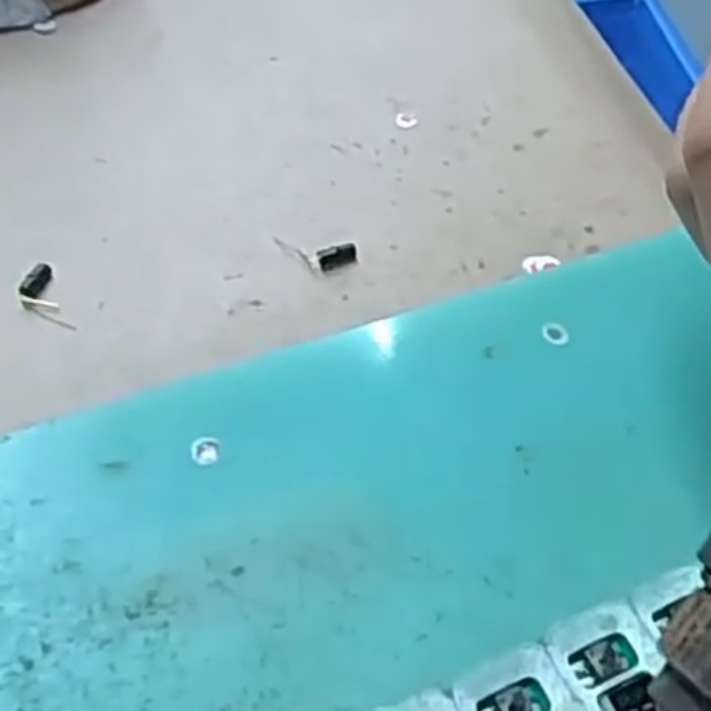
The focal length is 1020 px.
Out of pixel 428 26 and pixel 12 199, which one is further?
pixel 428 26

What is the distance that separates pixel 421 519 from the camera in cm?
16.6

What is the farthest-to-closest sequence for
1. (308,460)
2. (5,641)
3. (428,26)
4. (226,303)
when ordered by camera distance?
(428,26) → (226,303) → (308,460) → (5,641)

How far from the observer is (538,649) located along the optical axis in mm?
155

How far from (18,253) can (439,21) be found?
0.139 meters

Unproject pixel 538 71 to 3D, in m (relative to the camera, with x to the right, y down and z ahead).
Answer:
(0.052, -0.081, 0.286)

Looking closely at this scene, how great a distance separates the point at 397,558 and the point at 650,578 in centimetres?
4.1

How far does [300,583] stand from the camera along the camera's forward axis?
0.513 feet

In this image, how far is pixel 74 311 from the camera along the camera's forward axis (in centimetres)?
23.6

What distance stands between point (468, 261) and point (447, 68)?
0.072 meters

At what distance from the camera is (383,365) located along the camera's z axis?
184 millimetres

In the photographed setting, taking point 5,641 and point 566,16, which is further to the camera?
point 566,16

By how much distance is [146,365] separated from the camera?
0.227 meters

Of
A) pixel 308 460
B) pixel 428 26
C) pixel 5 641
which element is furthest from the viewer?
pixel 428 26

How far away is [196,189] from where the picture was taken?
0.262m

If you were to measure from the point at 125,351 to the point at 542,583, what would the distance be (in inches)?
4.36

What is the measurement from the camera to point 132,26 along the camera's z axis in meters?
0.302

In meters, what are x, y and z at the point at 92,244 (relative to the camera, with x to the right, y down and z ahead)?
(-0.063, -0.027, 0.247)

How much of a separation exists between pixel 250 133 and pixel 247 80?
0.89 inches

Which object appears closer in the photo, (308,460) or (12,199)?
(308,460)

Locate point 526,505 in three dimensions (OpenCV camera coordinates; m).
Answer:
(0.028, 0.025, 0.171)

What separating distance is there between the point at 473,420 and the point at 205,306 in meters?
0.082

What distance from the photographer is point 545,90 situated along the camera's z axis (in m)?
0.280
